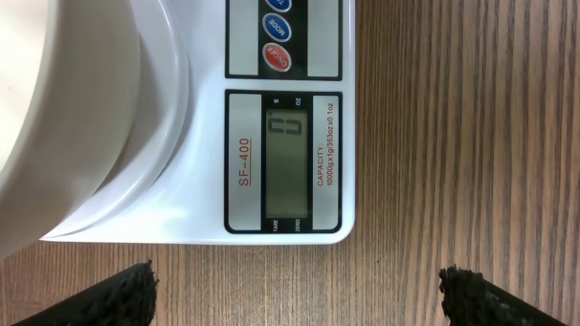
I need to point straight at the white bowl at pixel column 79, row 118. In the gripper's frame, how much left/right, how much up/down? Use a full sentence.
In the gripper's own frame, pointing the fingers straight at the white bowl at pixel column 79, row 118 calls for a shift of 5.8 centimetres left and 5.0 centimetres up.
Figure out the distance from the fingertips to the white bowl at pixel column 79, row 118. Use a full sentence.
Measured from the fingertips, the white bowl is 7.7 centimetres away.
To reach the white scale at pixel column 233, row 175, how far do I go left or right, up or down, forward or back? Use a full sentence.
Using the gripper's own axes, the move from the fingertips to the white scale is 3.4 centimetres left, 0.7 centimetres up and 6.0 centimetres forward.
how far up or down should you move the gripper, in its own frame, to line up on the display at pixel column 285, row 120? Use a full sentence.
The up/down offset of the display at pixel column 285, row 120 from the tool axis, in the gripper's own frame, is 2.9 centimetres up.
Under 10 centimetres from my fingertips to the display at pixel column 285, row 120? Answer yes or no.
Yes
